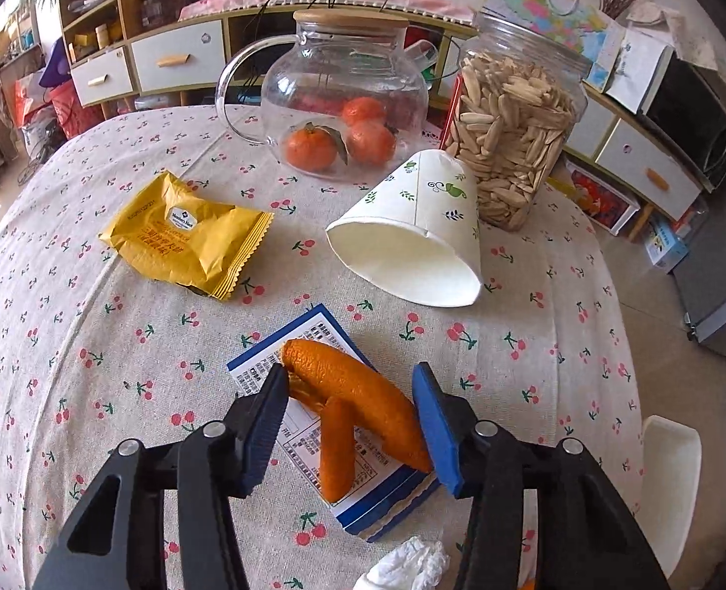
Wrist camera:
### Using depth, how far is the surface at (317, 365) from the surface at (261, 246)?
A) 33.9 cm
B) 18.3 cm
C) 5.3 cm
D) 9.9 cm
D

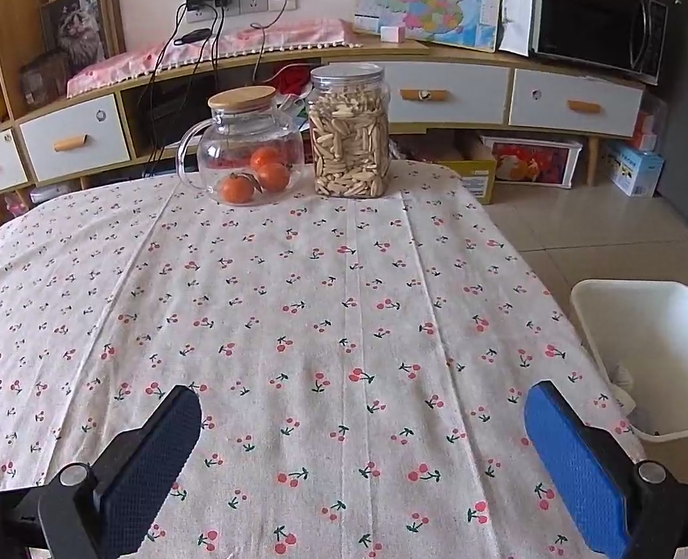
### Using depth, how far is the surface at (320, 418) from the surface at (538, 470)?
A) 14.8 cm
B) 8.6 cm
A

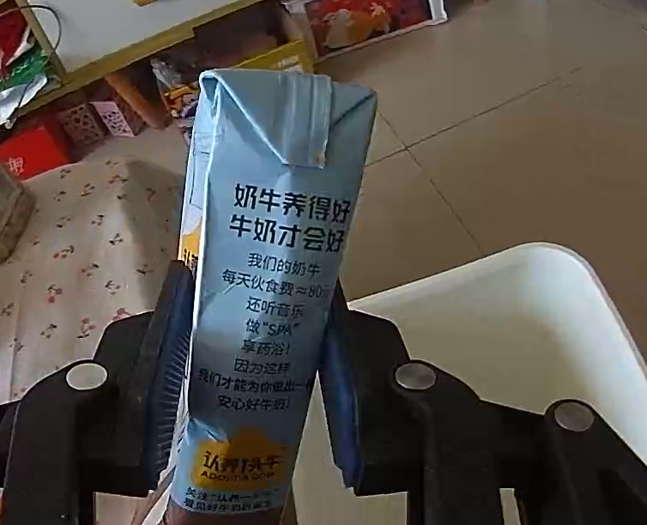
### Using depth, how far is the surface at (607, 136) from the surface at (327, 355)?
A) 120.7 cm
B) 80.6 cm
B

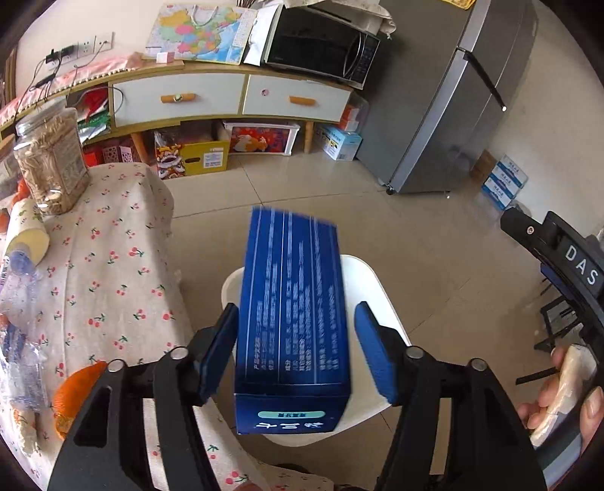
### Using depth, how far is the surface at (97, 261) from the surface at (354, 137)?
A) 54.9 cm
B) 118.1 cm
B

